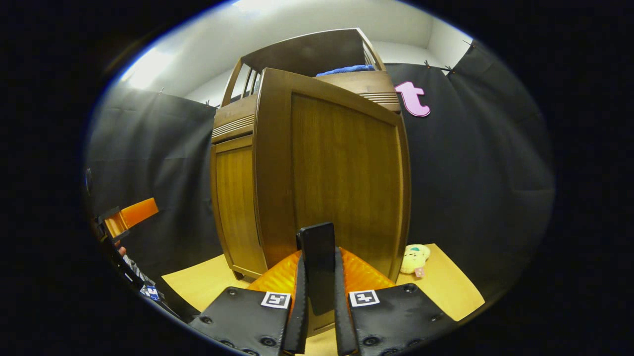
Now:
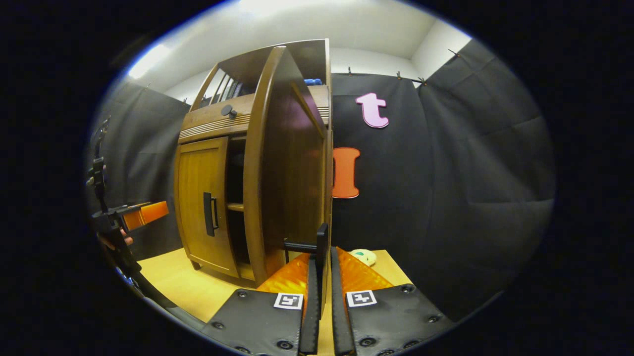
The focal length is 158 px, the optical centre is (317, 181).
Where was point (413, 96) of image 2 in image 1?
[447, 84]
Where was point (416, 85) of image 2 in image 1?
[445, 73]
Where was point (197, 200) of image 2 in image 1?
[248, 201]
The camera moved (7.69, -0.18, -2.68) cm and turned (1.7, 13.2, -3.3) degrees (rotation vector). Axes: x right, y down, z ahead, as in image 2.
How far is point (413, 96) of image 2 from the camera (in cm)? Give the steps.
Same point in image 1: (447, 84)
Lens distortion: too large to triangulate
Depth by eye ≈ 81.6 cm
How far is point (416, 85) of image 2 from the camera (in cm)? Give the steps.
Same point in image 1: (445, 73)
Lens distortion: too large to triangulate
Depth by eye ≈ 83.5 cm
